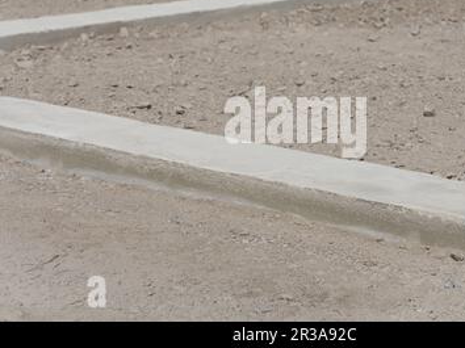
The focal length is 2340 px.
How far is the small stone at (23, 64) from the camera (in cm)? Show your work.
Edge pixels: (15, 64), (33, 64)
Physical span: about 10.0 cm
Apparent span = 33 - 15 = 18 px
Distance from the camera = focal length * physical span / apparent span = 2340 * 10.0 / 18 = 1300.0 cm
